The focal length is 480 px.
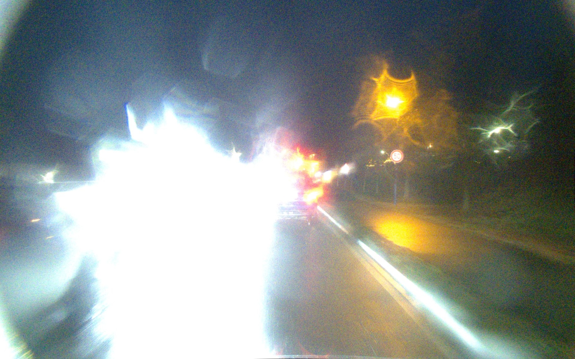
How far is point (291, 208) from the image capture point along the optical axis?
13742 millimetres

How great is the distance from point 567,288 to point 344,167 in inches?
2286

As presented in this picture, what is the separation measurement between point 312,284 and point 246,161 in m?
7.17

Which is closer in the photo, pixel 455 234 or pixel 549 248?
pixel 549 248

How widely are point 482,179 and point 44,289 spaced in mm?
50172

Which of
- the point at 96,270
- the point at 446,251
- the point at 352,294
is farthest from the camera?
the point at 446,251

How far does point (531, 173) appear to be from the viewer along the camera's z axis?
80.0ft

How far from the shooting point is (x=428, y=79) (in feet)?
64.3

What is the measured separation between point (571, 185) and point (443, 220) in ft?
20.1

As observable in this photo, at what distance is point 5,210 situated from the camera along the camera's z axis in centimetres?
360

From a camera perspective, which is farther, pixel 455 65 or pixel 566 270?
pixel 455 65

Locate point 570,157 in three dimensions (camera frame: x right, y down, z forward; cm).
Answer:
(1216, -79, 2117)

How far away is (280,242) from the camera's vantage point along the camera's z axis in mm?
11289

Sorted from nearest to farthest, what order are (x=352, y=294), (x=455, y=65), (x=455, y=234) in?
(x=352, y=294) → (x=455, y=234) → (x=455, y=65)

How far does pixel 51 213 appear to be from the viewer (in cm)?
476

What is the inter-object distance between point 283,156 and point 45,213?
370 inches

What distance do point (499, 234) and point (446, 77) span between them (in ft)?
30.9

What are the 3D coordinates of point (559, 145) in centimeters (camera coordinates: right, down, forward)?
(1259, -140, 2279)

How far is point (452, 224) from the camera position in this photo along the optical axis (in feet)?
47.7

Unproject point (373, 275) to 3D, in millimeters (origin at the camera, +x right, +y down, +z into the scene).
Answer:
(1279, 1478, 7571)

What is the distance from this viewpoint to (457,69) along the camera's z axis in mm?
19950

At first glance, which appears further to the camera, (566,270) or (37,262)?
(566,270)

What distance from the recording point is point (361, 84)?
23.7m
